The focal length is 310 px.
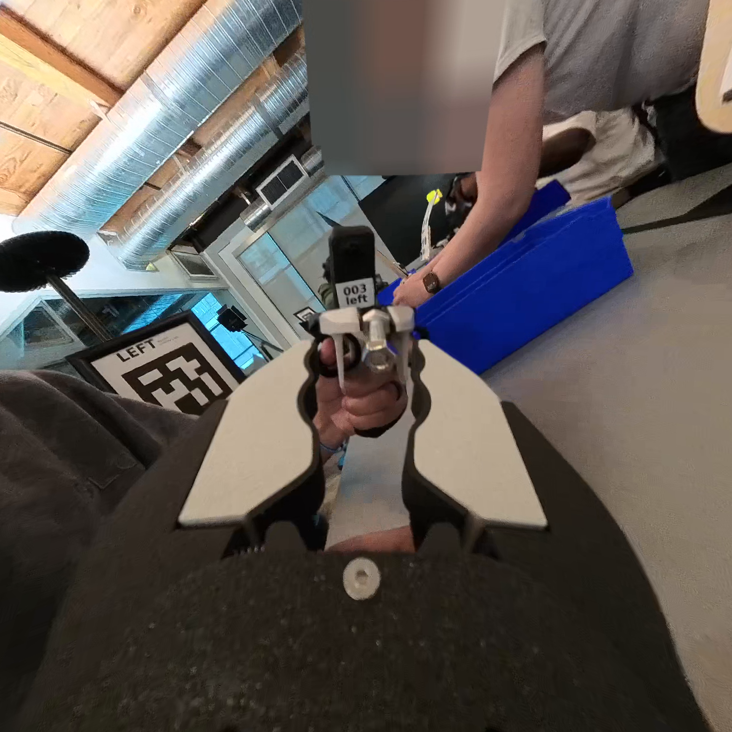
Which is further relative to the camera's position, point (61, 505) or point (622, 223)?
point (622, 223)

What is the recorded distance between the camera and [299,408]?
0.089 metres

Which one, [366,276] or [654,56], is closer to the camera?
[366,276]

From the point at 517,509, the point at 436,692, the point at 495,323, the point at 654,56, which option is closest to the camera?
the point at 436,692

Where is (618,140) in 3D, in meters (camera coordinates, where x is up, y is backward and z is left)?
(0.738, -1.004, -0.824)

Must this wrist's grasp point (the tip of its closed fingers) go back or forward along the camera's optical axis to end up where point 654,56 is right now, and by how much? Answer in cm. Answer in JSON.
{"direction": "forward", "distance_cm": 35.1}

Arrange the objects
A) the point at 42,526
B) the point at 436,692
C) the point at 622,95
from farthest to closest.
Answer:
the point at 622,95
the point at 42,526
the point at 436,692

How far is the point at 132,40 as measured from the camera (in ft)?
7.556

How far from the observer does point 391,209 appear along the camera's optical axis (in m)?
3.780

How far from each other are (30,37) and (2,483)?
3.189 meters

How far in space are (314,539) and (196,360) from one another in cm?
50.0

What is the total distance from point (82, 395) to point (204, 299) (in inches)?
200.60

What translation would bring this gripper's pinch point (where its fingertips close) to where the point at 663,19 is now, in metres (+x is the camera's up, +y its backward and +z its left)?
(0.509, -0.316, -0.445)

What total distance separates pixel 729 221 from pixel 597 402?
320 mm

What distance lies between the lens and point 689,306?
0.901 ft

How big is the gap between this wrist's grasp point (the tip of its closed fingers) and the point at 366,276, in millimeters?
189

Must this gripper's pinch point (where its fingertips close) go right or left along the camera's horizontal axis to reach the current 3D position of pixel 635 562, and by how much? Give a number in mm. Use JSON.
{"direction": "right", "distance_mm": 49}

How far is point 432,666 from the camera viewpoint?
0.041 metres

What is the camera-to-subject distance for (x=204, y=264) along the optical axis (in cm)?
471.9

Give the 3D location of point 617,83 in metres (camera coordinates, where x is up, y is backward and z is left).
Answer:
(0.496, -0.539, -0.441)

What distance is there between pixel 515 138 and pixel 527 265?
0.898ft

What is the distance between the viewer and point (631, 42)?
0.491m

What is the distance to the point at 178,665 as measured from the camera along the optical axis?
41 millimetres

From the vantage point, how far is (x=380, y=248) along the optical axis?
4.506m

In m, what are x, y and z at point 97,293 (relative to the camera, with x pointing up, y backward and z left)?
(0.661, -2.808, 2.456)

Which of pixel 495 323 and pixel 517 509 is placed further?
pixel 495 323

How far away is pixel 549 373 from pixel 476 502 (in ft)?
1.019
